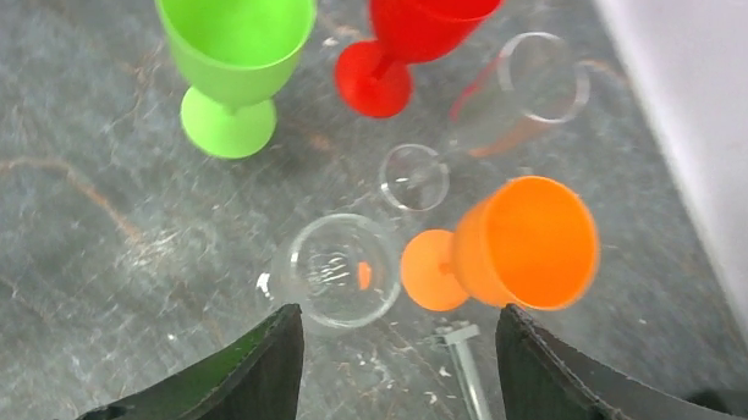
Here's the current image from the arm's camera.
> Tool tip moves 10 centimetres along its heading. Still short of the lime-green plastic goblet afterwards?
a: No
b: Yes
b: Yes
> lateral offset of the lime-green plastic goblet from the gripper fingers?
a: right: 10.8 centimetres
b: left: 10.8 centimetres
b: left: 10.8 centimetres
